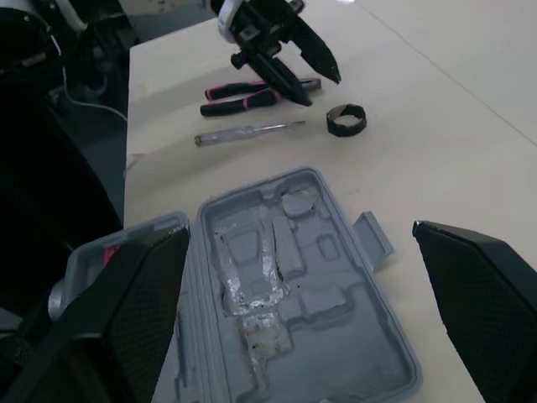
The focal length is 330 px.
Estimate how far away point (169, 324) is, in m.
0.08
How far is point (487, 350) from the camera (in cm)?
6.9
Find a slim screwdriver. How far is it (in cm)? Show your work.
Position in the image: (247, 129)
Endpoints: (194, 141), (304, 122)
Span in pixels = sqrt((304 - 194)^2 + (141 - 122)^2) = 112 px
Real span ≈ 14.3 cm
Distance from the camera = focal length * real span / span in pixels = 330 * 14.3 / 112 = 42.1 cm
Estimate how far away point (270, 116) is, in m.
0.45
